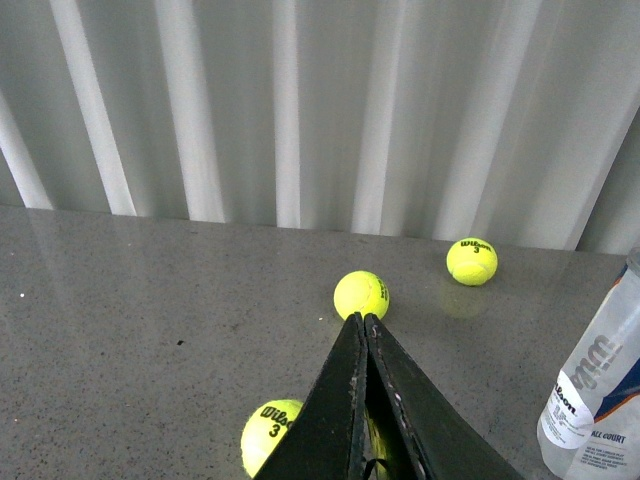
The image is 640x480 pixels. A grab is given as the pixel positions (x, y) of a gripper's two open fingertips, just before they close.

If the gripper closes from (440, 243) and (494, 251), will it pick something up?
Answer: No

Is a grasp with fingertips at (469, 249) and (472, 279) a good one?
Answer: Yes

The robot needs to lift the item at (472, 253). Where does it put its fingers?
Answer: [[445, 252], [498, 273]]

